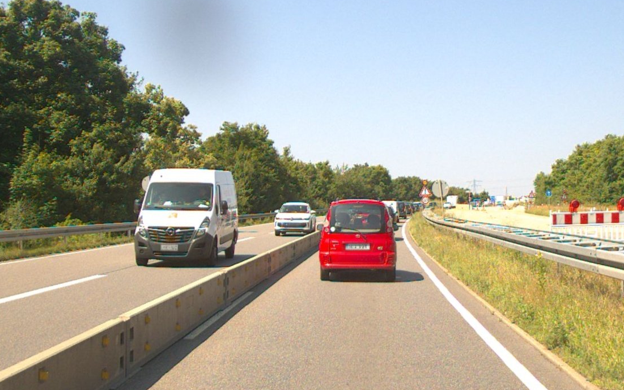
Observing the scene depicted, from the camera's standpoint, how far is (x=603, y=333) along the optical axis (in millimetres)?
9205

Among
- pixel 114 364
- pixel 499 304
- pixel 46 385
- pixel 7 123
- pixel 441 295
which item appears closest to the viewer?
pixel 46 385

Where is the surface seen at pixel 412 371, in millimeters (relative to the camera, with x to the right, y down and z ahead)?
(952, 1587, 8555)

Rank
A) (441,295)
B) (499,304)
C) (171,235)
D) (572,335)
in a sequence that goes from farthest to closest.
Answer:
(171,235)
(441,295)
(499,304)
(572,335)

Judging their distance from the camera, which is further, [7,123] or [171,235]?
[7,123]

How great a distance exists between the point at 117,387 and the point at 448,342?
4.15 meters

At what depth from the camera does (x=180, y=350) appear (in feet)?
32.3

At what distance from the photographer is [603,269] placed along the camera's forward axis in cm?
1126

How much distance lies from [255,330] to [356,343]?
1.61 metres

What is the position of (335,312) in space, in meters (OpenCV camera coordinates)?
(0.35, 1.64, 13.47)

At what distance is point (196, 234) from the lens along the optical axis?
2425 cm

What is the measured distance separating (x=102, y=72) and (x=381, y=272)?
113 ft

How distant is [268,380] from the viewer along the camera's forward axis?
8184 mm

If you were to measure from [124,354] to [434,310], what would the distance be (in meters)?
6.60

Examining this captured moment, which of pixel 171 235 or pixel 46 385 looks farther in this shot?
pixel 171 235

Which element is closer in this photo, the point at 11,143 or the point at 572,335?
the point at 572,335

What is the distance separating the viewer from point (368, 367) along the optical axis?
8.75 metres

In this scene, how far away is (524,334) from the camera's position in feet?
35.8

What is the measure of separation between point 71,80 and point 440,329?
41050mm

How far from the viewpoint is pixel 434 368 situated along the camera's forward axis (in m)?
8.72

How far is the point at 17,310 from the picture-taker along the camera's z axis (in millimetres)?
13571

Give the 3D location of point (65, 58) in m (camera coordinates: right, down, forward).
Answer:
(-12.97, -6.86, 49.15)

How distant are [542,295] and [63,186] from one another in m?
36.2
